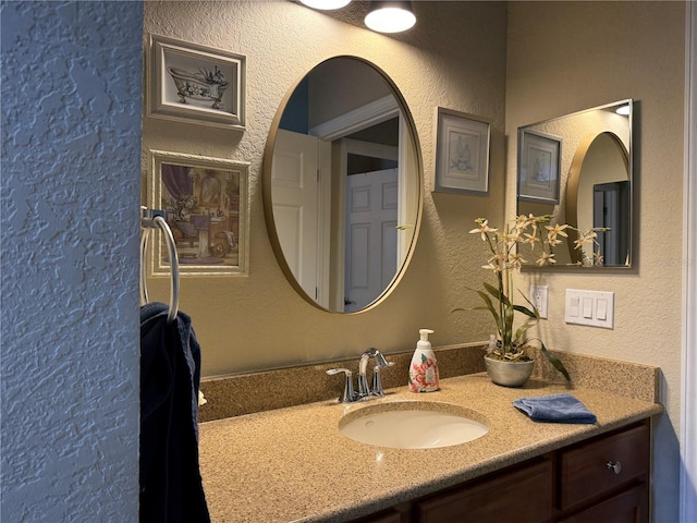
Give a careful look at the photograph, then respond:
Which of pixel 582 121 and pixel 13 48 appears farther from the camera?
pixel 582 121

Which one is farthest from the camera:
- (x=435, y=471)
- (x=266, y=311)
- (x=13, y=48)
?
(x=266, y=311)

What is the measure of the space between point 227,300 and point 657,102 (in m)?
1.34

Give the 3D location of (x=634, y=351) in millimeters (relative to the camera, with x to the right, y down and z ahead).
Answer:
(856, 269, 1518)

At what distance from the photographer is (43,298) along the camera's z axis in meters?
0.46

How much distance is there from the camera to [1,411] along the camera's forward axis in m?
0.44

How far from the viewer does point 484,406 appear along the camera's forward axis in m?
1.40

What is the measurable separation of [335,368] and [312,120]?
71cm

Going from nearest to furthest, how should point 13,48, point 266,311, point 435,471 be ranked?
point 13,48 → point 435,471 → point 266,311

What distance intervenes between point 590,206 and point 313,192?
889 millimetres

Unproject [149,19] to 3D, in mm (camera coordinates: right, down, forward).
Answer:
(-467, -570, 1192)

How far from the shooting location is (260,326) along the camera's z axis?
137 cm

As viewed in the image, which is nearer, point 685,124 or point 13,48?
point 13,48

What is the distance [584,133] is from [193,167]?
122 cm

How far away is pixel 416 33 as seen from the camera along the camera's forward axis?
5.44 ft

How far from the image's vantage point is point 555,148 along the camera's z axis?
68.1 inches

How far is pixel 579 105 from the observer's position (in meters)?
1.67

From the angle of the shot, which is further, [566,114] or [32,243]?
[566,114]

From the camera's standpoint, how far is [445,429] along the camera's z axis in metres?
1.43

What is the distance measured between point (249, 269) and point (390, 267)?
0.48m

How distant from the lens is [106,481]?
0.48 m

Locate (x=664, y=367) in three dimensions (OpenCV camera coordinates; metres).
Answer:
(0.91, 0.30, 1.45)

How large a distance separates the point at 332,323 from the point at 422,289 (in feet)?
1.20
